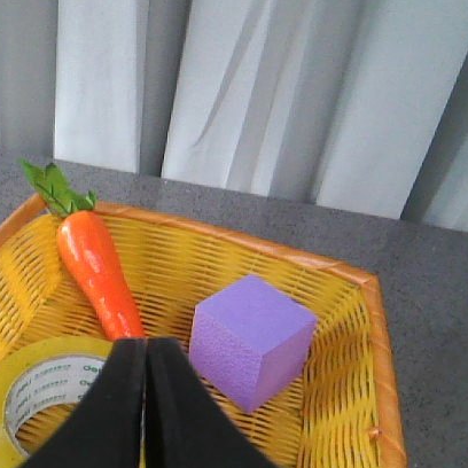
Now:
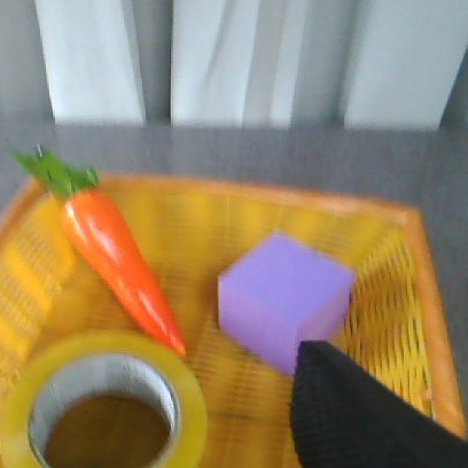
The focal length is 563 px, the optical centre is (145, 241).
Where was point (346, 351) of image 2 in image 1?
[303, 396]
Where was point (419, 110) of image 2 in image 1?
[383, 201]
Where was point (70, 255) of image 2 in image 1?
[57, 271]
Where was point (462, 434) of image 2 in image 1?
[401, 465]
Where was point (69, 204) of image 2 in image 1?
[65, 222]
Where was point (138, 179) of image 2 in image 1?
[131, 212]
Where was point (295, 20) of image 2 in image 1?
[285, 103]
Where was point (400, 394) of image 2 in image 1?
[349, 429]
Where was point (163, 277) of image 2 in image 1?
[141, 305]
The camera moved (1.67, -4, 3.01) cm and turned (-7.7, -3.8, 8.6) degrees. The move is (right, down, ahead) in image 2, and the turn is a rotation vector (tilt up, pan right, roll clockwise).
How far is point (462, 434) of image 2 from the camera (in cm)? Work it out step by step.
Match in image 1: (401, 465)
Lens distortion: small
Without the rotation = (401, 465) rotated by (7.7, 3.8, -8.6) degrees = (462, 345)
Shift in y = 345 - 434 = -89 px
Pixels from centre = 345 - 241 = 104 px
Depth = (focal length · move down - pixels from centre · move ahead) / shift = (563 · (-4) - 104 · 3.01) / (-89) = (-2252 - 313.04) / (-89) = -2565.04 / (-89) = 28.8 cm
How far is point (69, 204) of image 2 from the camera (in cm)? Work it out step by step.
Match in image 1: (65, 222)
Lens distortion: small
Without the rotation = (65, 222) rotated by (7.7, 3.8, -8.6) degrees = (94, 156)
Shift in y = 156 - 204 = -48 px
Pixels from centre = 156 - 241 = -85 px
Depth = (focal length · move down - pixels from centre · move ahead) / shift = (563 · (-4) - (-85) · 3.01) / (-48) = (-2252 - (-255.85)) / (-48) = -1996.15 / (-48) = 41.6 cm
